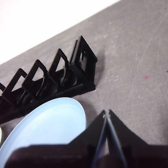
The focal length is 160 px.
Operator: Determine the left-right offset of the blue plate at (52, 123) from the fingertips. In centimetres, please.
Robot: left 10.6 centimetres
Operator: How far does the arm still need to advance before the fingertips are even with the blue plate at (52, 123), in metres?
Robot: 0.146 metres
